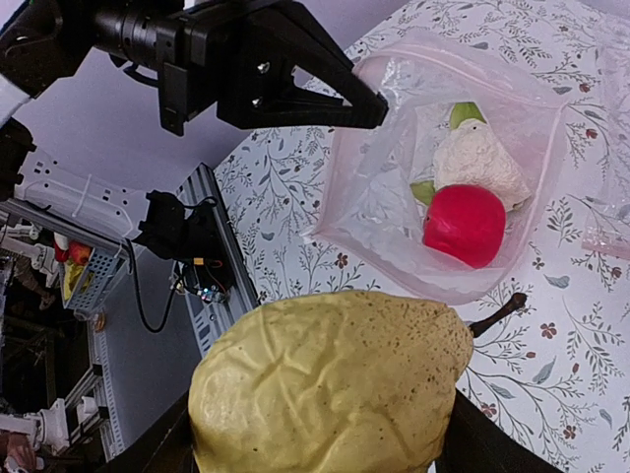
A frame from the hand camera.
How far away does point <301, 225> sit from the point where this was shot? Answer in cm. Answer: 47.5 cm
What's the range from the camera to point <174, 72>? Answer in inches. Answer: 5.1 in
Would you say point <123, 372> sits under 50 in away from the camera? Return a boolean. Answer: True
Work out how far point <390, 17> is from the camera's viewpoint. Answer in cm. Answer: 54.3 cm
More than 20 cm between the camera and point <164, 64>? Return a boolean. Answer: False
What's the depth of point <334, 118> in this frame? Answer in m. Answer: 0.165 m
